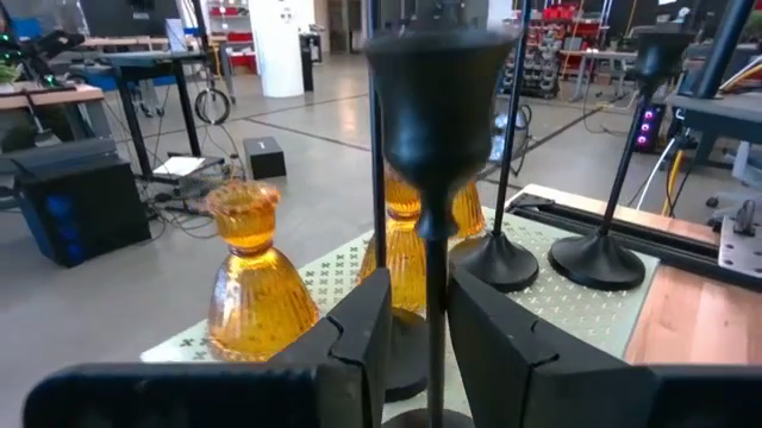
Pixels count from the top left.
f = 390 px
the black holder located at column 591, row 259 offset left or right of the fingertips: Right 15 centimeters
forward gap from the jaw tips along the gripper's axis to the black holder located at column 591, row 259: 17 centimeters
